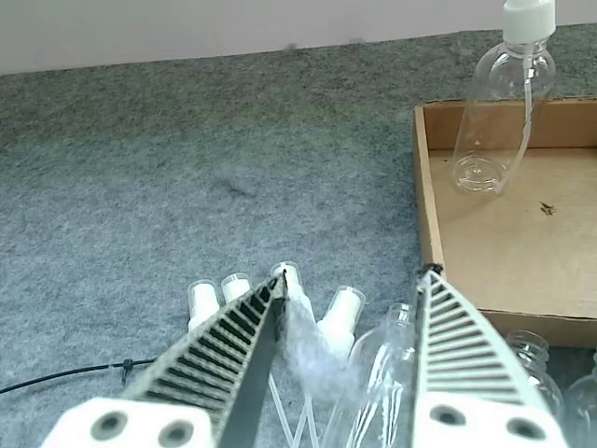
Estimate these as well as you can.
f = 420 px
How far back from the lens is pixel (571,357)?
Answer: Around 22 cm.
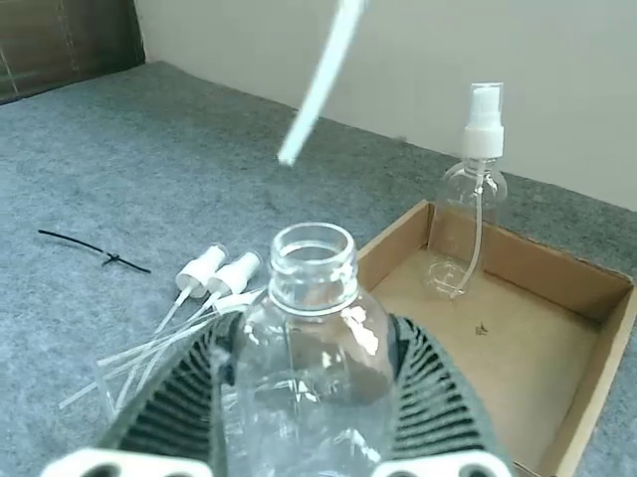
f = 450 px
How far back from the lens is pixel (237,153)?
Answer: Around 48 cm.
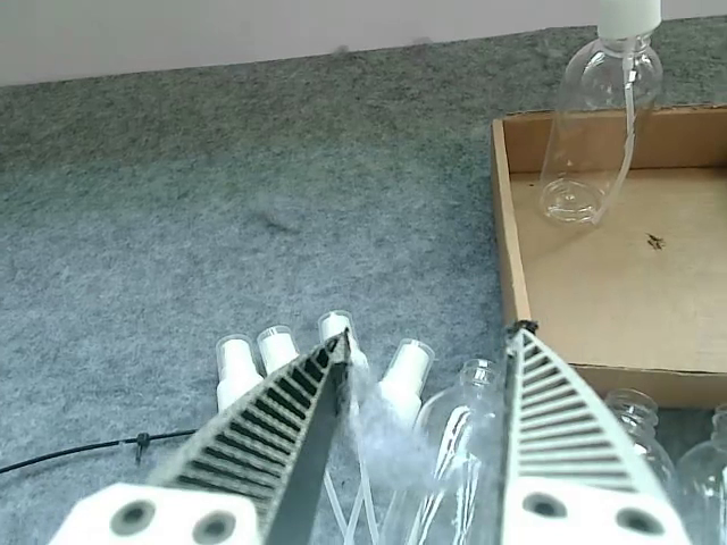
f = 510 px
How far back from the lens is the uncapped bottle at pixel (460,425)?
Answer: Around 20 cm.
